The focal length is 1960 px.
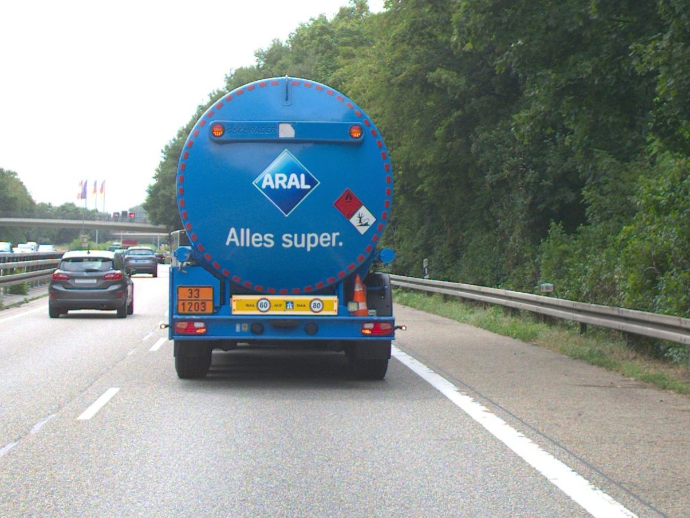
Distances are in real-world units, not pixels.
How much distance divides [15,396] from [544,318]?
1787cm

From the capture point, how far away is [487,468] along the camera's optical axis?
13938 mm

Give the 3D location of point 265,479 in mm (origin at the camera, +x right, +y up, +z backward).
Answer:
(-530, -1460, -13088)

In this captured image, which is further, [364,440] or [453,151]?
[453,151]

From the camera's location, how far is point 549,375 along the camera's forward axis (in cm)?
2428

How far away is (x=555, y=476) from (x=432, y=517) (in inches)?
92.5

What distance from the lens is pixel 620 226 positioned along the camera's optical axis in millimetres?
45984

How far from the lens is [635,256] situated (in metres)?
43.7

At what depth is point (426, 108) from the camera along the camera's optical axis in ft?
198

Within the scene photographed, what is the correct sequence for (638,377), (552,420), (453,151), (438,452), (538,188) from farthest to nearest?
(453,151) > (538,188) > (638,377) > (552,420) > (438,452)

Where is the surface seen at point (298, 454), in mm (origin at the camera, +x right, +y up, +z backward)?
(-342, -1442, -14540)

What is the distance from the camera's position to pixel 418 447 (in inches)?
598

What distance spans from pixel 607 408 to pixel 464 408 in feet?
4.59

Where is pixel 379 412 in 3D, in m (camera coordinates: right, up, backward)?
(0.33, -1.44, -18.65)

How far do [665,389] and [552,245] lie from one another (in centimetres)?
3278

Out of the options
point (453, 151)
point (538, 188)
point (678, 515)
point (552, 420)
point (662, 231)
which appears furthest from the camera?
point (453, 151)

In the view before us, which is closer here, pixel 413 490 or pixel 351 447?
pixel 413 490

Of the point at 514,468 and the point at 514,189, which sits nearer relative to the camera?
the point at 514,468

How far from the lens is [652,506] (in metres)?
11.9

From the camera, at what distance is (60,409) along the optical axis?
727 inches

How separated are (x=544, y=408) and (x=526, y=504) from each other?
23.6 feet

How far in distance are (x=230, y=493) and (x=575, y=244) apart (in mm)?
37628

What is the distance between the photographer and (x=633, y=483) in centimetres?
1298
